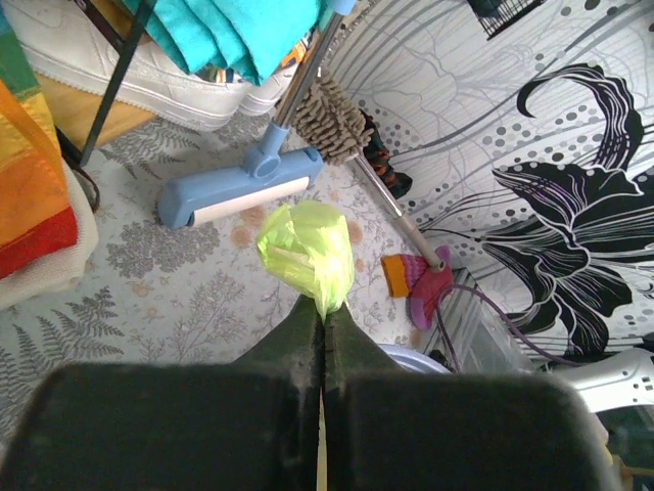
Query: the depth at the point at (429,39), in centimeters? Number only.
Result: 64.2
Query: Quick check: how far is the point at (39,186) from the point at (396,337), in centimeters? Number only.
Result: 53.5
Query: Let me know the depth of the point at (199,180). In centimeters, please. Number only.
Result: 44.0
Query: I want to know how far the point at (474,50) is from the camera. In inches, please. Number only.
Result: 24.2
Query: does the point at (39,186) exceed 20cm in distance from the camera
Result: Yes.
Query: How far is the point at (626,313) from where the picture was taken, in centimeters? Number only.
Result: 73.1
